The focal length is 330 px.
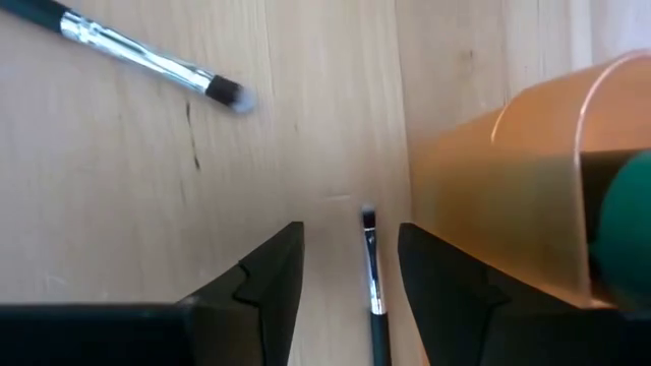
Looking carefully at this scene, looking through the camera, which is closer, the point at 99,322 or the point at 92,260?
the point at 99,322

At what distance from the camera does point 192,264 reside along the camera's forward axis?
0.321 feet

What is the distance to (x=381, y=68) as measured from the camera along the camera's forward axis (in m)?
0.11

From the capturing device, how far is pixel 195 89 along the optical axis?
9.5cm

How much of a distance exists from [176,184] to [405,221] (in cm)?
7.5

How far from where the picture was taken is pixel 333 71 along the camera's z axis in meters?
0.11

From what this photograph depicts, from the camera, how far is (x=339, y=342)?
0.11m

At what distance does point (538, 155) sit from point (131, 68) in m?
0.10

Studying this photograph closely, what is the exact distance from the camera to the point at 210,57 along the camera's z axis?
97mm

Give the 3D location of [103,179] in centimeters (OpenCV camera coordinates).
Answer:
(-6.1, 0.0, 9.1)

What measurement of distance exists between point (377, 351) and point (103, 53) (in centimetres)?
12.4

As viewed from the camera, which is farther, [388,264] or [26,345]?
[388,264]

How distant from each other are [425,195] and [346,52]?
2.13 inches

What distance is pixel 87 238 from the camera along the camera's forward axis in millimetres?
90

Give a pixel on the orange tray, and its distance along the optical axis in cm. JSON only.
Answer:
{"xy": [509, 193], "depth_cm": 7.5}

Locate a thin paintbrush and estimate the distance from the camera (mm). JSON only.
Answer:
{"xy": [373, 290], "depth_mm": 112}

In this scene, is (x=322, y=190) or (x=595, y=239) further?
(x=322, y=190)

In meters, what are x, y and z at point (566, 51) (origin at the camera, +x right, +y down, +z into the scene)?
(0.097, -0.051, 0.130)

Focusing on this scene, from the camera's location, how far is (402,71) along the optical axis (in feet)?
0.37
